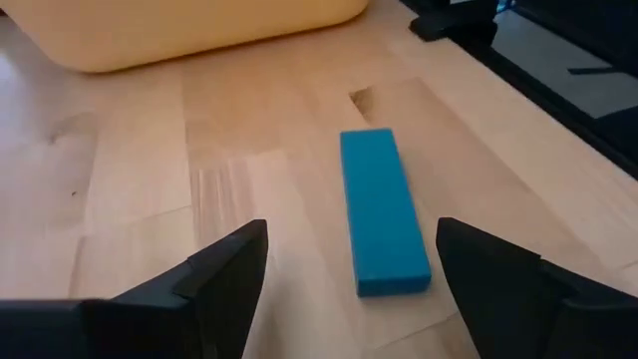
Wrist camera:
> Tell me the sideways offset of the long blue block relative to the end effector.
Right: 1.2 centimetres.
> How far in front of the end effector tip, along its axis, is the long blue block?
Approximately 0.9 centimetres.
